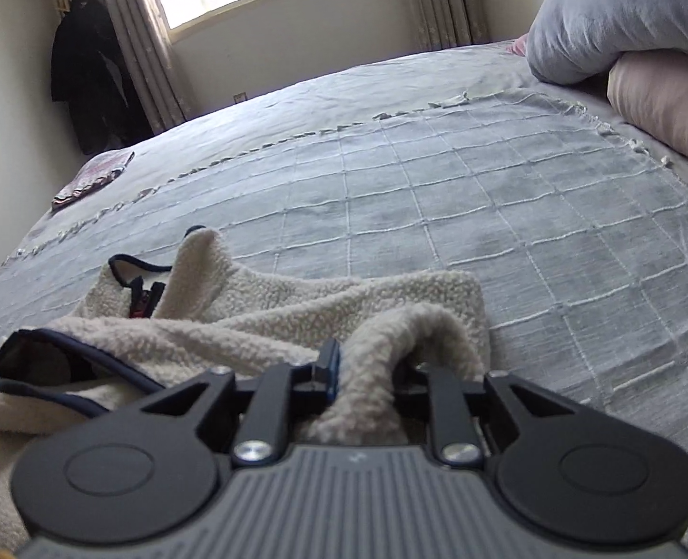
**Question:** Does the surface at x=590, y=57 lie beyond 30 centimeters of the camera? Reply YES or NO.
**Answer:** YES

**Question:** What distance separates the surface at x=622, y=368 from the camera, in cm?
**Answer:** The camera is 15.4 centimeters from the surface at x=622, y=368.

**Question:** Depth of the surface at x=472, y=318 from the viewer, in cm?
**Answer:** The camera is 16.7 centimeters from the surface at x=472, y=318.

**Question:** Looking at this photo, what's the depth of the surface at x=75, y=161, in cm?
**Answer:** Looks like 159.6 centimeters.

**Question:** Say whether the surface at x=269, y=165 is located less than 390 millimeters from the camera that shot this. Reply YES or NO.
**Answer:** NO

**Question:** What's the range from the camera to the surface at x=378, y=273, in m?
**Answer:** Roughly 0.276 meters from the viewpoint.

